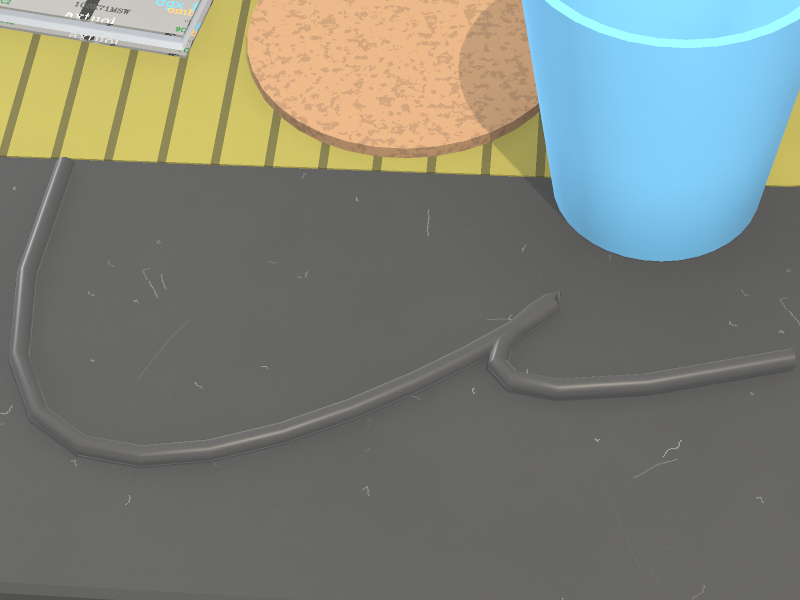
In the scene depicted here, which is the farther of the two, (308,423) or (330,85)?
(330,85)

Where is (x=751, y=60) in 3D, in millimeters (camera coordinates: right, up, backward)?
(88, 60, -530)

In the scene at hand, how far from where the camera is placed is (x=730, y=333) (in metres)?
0.583

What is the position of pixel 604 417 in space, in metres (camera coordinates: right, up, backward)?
(0.054, -0.031, -0.565)

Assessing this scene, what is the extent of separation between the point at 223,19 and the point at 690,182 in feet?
0.584

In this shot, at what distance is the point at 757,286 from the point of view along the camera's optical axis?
59.4 cm

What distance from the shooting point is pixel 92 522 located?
1.798 feet

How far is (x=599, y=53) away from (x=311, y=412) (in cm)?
12.1

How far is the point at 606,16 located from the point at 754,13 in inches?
1.66

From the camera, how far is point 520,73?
646 millimetres

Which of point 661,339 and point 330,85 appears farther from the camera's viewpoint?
point 330,85

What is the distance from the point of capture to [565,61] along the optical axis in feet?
1.792

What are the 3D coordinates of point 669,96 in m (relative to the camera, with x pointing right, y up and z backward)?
(0.068, 0.051, -0.538)

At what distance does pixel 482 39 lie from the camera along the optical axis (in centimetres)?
65.7

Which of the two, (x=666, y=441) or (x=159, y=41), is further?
(x=159, y=41)

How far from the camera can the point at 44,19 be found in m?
0.668

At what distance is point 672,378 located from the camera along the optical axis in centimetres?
56.7

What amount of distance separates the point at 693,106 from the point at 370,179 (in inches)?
4.69

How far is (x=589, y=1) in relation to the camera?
1.975 feet

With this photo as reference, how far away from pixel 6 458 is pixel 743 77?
216 millimetres

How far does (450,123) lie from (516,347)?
0.278 feet
